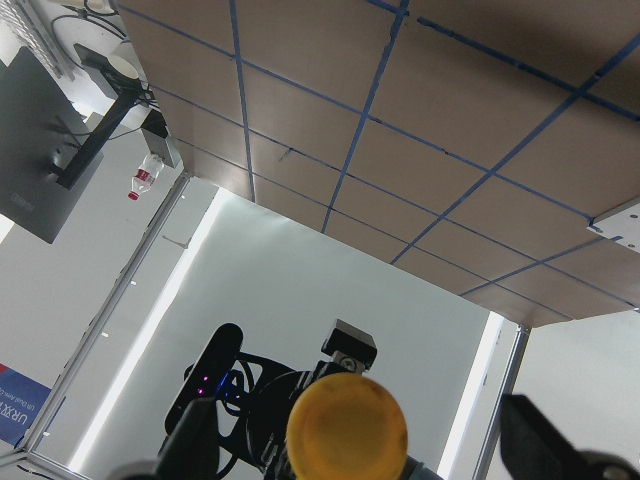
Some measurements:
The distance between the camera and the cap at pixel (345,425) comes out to 0.5 feet.
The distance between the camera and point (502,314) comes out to 4.8 feet.
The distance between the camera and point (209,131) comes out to 3.7 feet.
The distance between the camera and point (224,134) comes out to 3.6 feet.
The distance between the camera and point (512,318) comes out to 4.8 feet.
